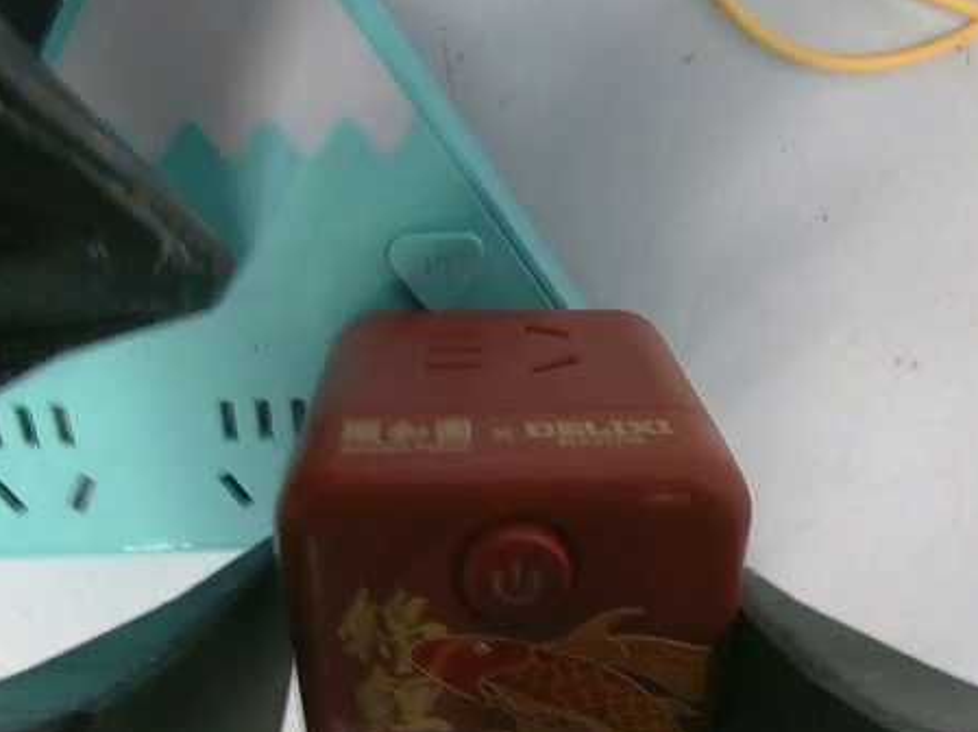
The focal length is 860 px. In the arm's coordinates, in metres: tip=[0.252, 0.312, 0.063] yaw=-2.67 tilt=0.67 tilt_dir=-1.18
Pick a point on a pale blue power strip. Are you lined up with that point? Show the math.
Pale blue power strip: pixel (144, 443)
Going straight down, the gripper lands at: (483, 551)
Error right in the image ≈ -0.057 m
Error up in the image ≈ 0.020 m
Image right, in the arm's axes = (cos(yaw), sin(yaw)) = (cos(-2.67), sin(-2.67)) = (-0.891, -0.454)
Image up, in the arm's axes = (-sin(yaw), cos(yaw)) = (0.454, -0.891)
Move = error right × image right + error up × image up = -0.057 × (-0.891, -0.454) + 0.020 × (0.454, -0.891) = (0.060, 0.008) m
Target = tip + move = (0.252, 0.312) + (0.060, 0.008) = (0.312, 0.320) m
Length of the move = √(0.060² + 0.008²) = 0.061 m
Lined up (within 0.02 m)? 0.061 ≥ 0.02, so no
